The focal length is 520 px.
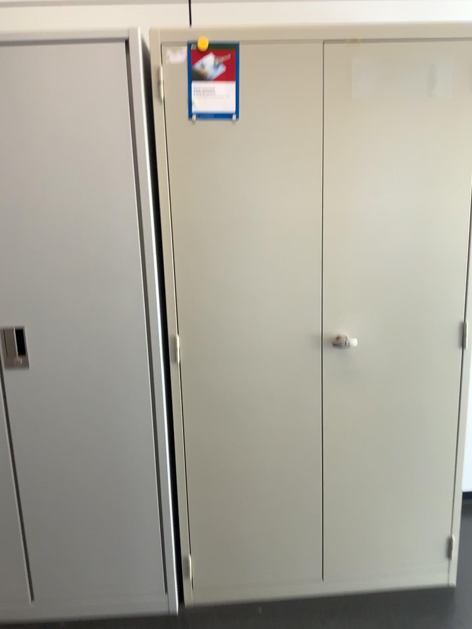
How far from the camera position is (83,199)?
1.55 metres

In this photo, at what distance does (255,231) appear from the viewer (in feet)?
5.32

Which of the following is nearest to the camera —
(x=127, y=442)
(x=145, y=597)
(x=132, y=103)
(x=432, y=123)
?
(x=132, y=103)

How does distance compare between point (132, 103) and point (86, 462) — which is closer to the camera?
point (132, 103)

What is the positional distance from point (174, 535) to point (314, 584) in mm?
550

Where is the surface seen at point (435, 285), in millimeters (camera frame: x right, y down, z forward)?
(642, -89, 1698)

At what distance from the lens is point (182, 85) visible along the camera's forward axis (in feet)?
4.99

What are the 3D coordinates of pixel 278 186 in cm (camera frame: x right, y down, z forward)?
(12, -38, 160)

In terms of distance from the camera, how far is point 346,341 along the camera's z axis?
1.69 meters

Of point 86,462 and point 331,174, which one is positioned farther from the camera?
point 86,462

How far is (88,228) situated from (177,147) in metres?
0.36

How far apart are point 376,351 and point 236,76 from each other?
96cm

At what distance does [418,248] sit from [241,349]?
650mm

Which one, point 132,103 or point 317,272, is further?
point 317,272

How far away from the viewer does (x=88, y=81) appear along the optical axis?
148 centimetres

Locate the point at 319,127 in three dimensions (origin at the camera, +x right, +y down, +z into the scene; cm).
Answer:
(25, -55, 157)

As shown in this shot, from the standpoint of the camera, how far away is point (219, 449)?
177 cm

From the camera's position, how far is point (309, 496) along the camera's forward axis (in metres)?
1.83

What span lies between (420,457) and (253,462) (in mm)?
584

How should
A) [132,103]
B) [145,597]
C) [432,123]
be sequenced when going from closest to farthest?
[132,103] → [432,123] → [145,597]

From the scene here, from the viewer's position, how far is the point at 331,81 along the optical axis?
5.07 feet

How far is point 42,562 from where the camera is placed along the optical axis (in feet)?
5.87

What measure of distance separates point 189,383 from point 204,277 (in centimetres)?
35
